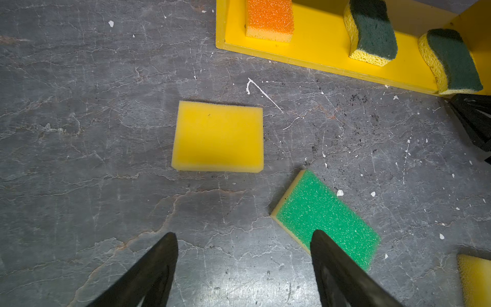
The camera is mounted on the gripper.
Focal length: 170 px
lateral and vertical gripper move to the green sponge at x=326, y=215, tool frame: Right 10 cm, down 7 cm
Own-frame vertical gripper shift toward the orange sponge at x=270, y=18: Up
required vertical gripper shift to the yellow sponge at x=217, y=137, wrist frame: Up 1 cm
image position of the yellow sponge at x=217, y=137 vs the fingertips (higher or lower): Higher
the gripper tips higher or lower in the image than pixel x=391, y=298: Higher
